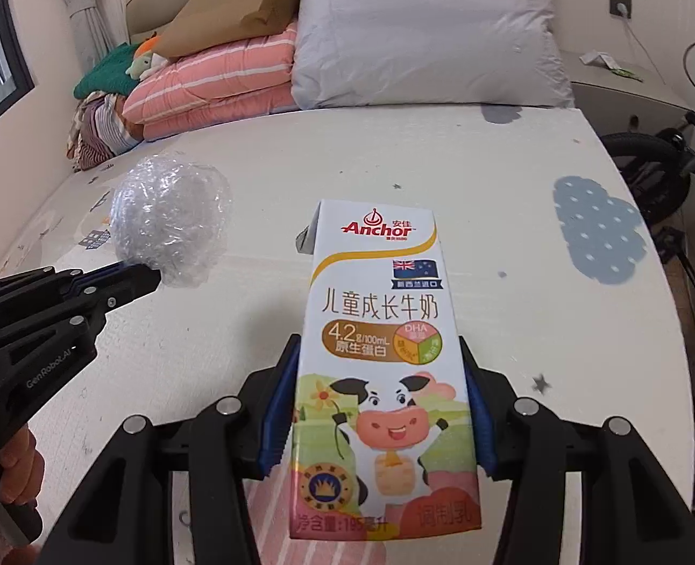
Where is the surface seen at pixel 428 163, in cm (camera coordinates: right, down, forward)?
(9.9, -14.7, 38.3)

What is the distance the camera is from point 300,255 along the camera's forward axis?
329 millimetres

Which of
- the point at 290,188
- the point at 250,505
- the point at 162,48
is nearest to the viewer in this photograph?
the point at 250,505

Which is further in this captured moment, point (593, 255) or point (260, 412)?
point (593, 255)

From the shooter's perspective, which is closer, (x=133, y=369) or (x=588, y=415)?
(x=588, y=415)

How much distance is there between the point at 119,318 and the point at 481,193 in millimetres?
446

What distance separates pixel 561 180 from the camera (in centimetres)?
30.9

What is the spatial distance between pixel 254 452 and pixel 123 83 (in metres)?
1.215

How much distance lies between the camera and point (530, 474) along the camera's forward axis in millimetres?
53

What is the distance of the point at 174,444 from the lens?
0.232 ft

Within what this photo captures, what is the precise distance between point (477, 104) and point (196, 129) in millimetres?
659

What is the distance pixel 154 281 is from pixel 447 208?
27.5cm

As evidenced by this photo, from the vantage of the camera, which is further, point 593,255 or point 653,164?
point 653,164

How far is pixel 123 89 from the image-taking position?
30.21 inches

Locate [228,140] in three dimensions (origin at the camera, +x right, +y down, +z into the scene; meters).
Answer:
(-0.243, -0.277, 0.588)

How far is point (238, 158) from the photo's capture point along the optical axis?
515 millimetres

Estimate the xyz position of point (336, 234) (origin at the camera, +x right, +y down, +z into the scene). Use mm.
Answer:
(-4, -17, 121)

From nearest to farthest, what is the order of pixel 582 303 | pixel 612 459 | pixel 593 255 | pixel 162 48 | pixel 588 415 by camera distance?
pixel 612 459 < pixel 588 415 < pixel 582 303 < pixel 593 255 < pixel 162 48

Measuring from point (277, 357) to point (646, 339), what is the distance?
30.0 centimetres

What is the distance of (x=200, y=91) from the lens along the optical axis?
0.606 meters

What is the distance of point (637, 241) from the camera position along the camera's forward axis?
0.753ft

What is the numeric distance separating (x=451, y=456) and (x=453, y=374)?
0.96 inches

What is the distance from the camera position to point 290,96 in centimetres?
59.4
